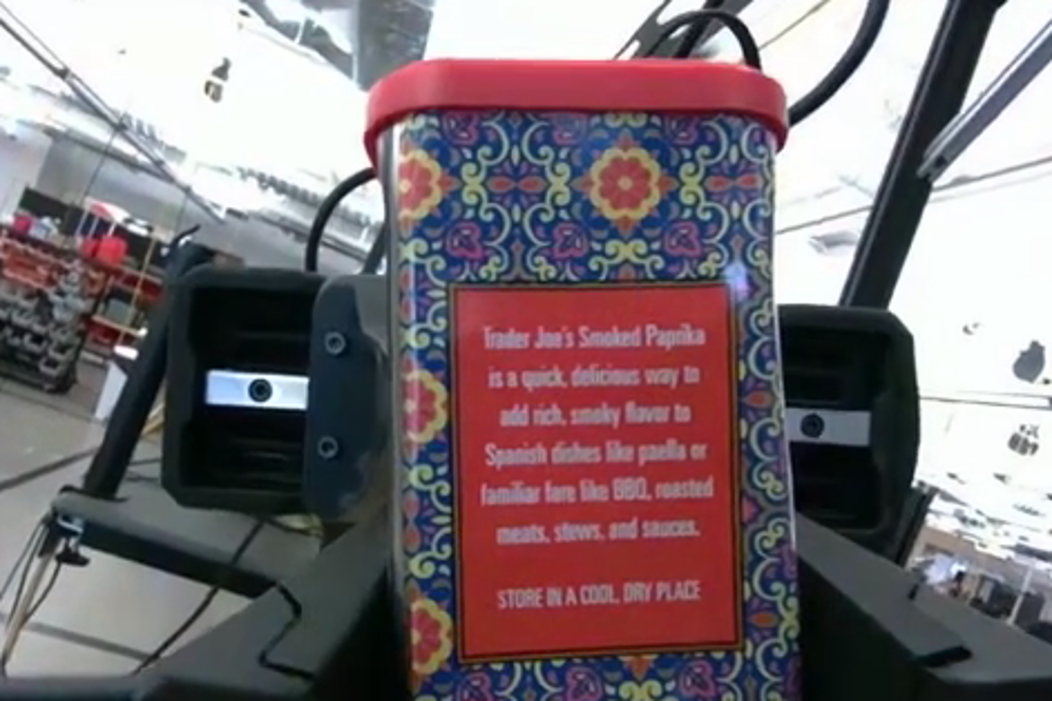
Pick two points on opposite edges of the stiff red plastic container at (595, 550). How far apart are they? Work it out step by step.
Real span ≈ 4.0 cm
Edge pixels: (398, 430), (782, 421)
Apparent span = √((782 − 398)² + (430 − 421)²) = 384 px
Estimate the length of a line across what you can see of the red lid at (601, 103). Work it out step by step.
Real span ≈ 4.4 cm
Edge pixels: (368, 112), (785, 96)
Apparent span = √((785 − 368)² + (112 − 96)²) = 417 px
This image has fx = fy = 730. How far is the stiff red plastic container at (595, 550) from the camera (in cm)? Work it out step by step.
Distance from the camera = focal length × real span / apparent span = 730 × 4.0 / 384 = 7.6 cm
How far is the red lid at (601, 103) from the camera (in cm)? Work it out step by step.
Distance from the camera = focal length × real span / apparent span = 730 × 4.4 / 417 = 7.7 cm
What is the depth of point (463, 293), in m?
0.07
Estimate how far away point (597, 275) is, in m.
0.07
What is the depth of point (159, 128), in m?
4.82
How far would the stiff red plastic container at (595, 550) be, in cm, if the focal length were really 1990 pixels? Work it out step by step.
Distance from the camera = focal length × real span / apparent span = 1990 × 4.0 / 384 = 20.7 cm
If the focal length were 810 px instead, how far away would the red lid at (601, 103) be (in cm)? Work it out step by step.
Distance from the camera = focal length × real span / apparent span = 810 × 4.4 / 417 = 8.5 cm
